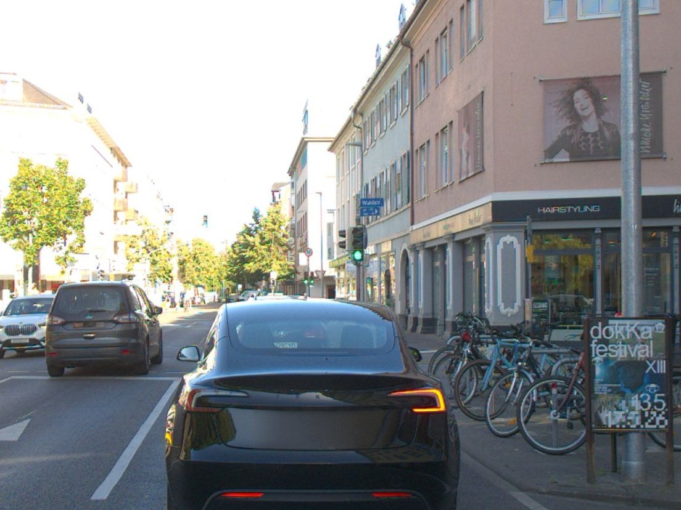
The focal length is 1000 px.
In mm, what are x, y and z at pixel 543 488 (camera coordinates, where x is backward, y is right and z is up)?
(-7843, 1584, -1738)

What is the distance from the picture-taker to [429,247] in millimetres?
37041

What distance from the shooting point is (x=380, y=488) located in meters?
5.48

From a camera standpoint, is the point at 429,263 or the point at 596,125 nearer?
the point at 596,125

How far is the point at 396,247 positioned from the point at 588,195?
58.1 feet

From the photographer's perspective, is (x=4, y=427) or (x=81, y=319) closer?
(x=4, y=427)

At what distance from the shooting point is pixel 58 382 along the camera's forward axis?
1691cm

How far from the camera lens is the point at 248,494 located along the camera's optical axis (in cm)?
533

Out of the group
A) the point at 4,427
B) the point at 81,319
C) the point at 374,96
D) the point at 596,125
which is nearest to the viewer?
the point at 4,427

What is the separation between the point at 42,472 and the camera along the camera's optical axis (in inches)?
331

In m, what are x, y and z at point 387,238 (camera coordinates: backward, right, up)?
(-45.93, 2.14, 0.70)

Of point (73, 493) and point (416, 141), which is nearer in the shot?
point (73, 493)

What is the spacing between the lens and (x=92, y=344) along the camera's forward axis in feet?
56.6

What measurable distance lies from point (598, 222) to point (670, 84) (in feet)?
12.3

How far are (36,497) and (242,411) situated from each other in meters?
2.56

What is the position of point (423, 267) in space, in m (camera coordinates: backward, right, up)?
(-37.12, 3.06, -0.43)

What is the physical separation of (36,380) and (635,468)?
1233 cm

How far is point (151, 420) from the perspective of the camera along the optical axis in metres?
11.9

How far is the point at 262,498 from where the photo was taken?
5310 millimetres

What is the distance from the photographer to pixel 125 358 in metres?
17.5

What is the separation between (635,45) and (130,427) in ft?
21.7

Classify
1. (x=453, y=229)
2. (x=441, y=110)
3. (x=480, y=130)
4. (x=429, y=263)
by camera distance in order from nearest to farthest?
(x=480, y=130) → (x=453, y=229) → (x=441, y=110) → (x=429, y=263)

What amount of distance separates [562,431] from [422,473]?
458 cm
